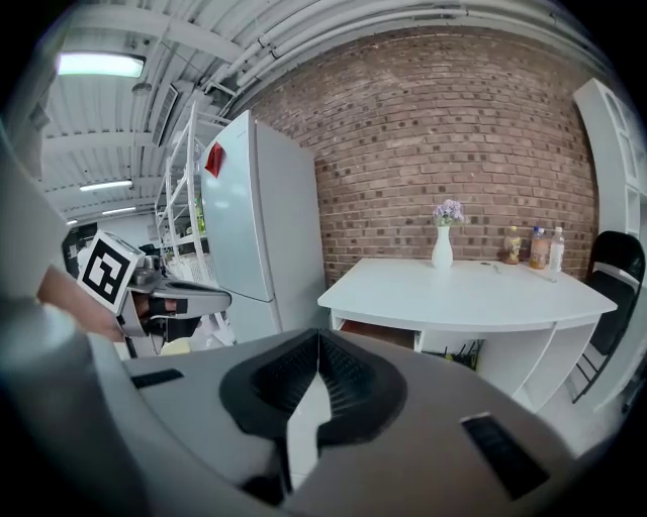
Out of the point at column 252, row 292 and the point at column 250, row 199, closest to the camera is the point at column 250, row 199.
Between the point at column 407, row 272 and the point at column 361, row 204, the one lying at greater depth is the point at column 361, row 204.
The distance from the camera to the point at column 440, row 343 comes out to 0.775 meters.
